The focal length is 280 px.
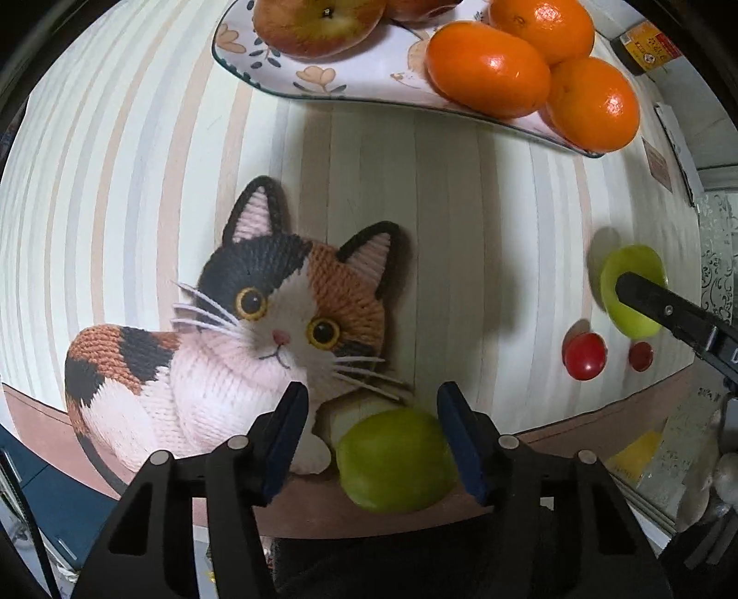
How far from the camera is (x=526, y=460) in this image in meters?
0.06

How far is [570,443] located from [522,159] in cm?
23.2

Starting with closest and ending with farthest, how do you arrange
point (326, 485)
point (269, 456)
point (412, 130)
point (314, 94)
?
1. point (269, 456)
2. point (314, 94)
3. point (412, 130)
4. point (326, 485)

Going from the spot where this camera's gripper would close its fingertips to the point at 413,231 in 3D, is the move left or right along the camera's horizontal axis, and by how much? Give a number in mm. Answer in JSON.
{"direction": "right", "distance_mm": 23}

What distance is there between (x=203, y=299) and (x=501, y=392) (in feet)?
0.62

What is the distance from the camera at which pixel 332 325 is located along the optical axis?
147mm

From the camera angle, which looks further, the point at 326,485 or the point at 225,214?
the point at 326,485

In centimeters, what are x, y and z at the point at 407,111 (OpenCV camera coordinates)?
(2.1, -11.8, 13.4)

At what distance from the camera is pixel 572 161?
5.92 inches

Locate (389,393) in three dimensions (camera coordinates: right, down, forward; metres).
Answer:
(0.010, 0.045, 0.157)

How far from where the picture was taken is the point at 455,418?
9.4 cm

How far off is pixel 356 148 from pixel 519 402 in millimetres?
189

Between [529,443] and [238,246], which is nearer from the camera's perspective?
[238,246]

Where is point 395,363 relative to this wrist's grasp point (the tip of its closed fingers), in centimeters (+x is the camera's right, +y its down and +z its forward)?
(1.3, -0.7, 2.4)

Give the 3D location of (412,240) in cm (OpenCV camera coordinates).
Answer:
(2.1, -3.9, 14.6)

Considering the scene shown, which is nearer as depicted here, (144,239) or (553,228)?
(144,239)

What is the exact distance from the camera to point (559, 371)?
17.1 cm

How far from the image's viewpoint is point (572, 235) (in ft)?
0.52

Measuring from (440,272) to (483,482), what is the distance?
0.11 metres

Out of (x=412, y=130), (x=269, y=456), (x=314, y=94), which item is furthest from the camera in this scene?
(x=412, y=130)

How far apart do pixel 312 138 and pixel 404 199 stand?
0.06m

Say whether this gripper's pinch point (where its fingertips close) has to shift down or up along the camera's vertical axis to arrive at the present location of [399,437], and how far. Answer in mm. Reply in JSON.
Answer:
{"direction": "down", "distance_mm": 25}

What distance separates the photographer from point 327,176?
136mm

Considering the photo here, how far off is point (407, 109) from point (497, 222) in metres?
0.09

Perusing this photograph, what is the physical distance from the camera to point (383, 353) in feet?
0.50

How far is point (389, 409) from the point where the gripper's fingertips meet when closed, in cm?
3.6

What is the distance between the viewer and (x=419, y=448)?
12.4 centimetres
